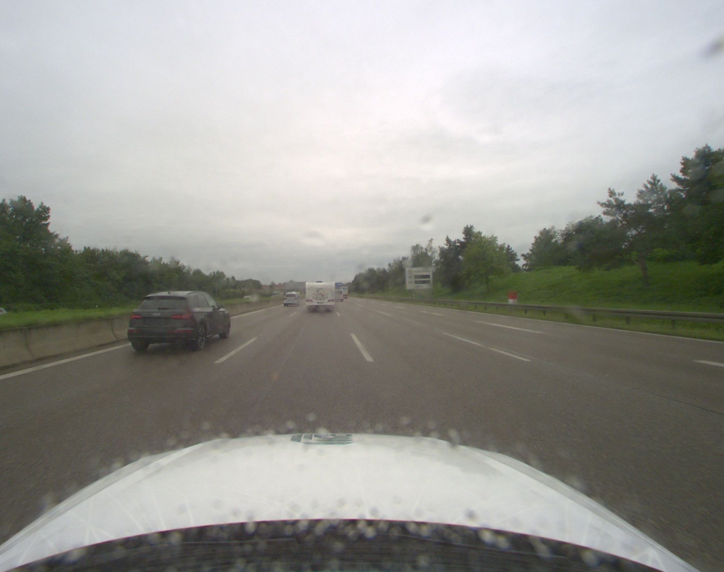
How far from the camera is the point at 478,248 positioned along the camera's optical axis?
185 feet

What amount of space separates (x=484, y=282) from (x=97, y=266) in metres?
69.3

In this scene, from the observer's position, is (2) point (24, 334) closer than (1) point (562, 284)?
Yes

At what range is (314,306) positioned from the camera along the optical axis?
1174 inches

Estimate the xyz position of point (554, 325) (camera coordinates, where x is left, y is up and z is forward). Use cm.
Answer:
(-832, -175, 1770)

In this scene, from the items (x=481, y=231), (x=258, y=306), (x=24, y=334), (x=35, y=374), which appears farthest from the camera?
(x=481, y=231)

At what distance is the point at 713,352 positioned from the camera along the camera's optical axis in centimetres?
1017

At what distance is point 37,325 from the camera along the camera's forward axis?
27.5 ft

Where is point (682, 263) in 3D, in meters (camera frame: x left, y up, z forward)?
(-25.37, 1.72, 33.68)

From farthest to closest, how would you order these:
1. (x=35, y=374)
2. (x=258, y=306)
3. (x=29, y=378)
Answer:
(x=258, y=306) → (x=35, y=374) → (x=29, y=378)

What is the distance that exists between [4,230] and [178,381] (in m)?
54.9

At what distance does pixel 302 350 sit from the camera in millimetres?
9936

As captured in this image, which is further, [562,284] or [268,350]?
[562,284]

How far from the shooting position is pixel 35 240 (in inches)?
1749

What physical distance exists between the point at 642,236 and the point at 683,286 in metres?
4.09

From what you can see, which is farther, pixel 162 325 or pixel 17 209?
pixel 17 209

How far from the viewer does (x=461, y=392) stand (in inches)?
233

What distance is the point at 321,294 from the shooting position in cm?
2997

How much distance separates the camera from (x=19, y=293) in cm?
4047

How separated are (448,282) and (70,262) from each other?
66.6m

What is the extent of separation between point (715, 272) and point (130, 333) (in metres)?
34.9

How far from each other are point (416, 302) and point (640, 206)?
26.0 meters

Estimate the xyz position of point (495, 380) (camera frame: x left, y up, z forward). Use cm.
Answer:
(-225, -162, 679)
